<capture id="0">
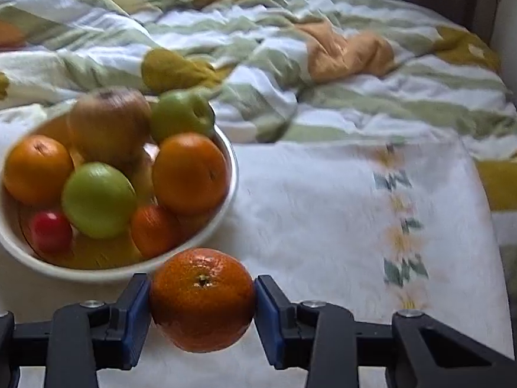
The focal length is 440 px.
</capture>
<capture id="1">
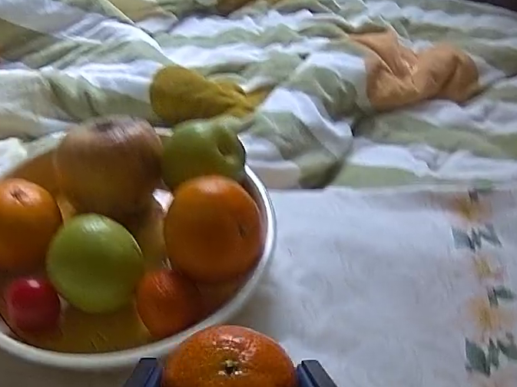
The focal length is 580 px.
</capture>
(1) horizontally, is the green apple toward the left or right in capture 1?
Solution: left
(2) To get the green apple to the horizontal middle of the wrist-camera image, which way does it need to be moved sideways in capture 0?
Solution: right
